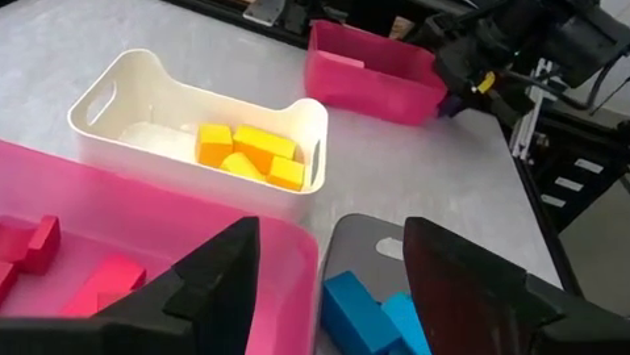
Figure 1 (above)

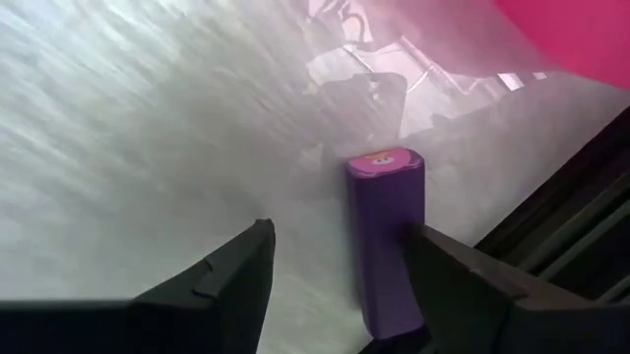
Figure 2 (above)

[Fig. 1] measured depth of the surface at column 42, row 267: 27.9 cm.
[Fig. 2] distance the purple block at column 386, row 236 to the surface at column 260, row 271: 4.6 cm.
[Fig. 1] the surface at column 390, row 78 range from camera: 54.6 cm.
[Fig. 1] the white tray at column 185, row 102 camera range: 41.9 cm.
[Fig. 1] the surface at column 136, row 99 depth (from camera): 40.4 cm.
